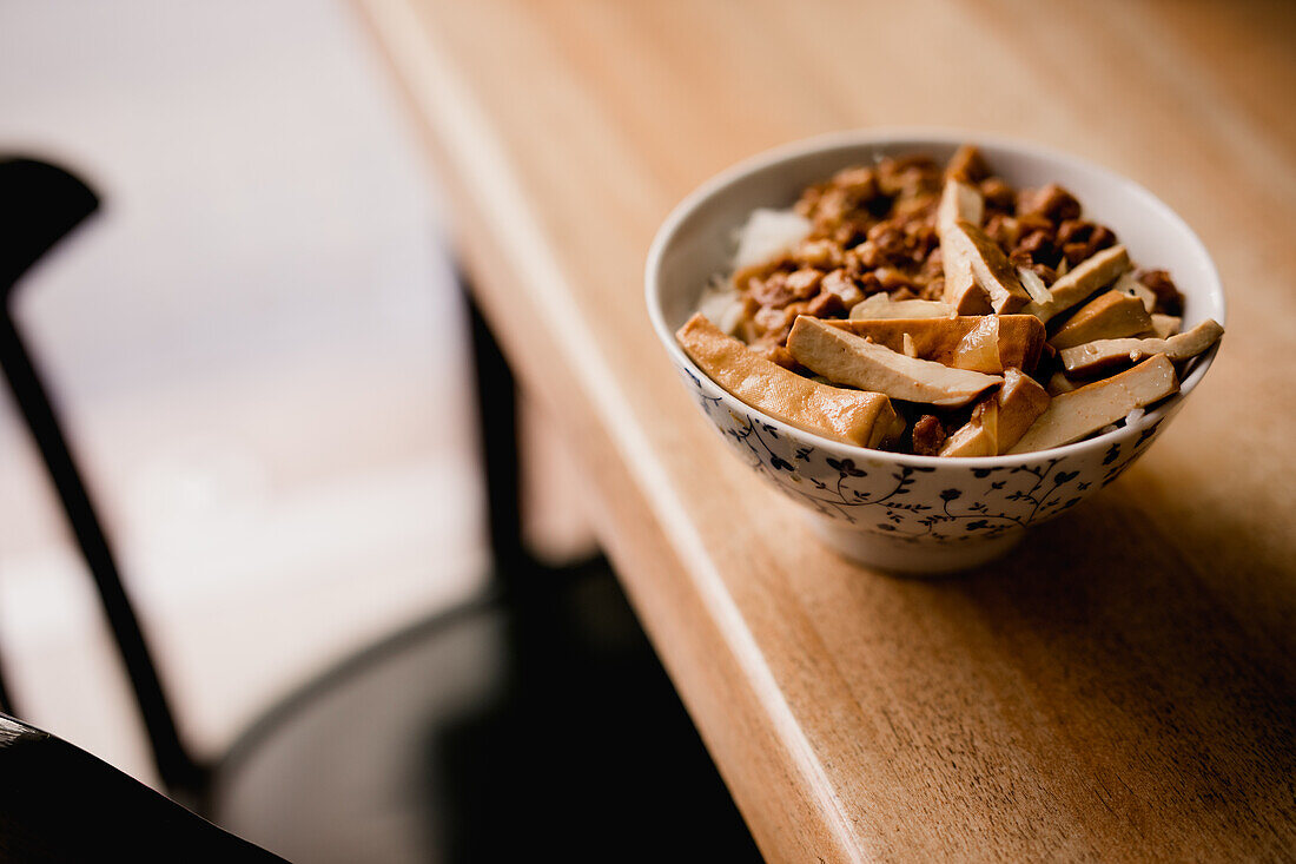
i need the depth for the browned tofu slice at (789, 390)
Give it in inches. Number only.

11.7

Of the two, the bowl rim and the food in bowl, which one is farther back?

bowl rim

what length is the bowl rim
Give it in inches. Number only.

5.4

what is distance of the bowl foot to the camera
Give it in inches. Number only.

12.7

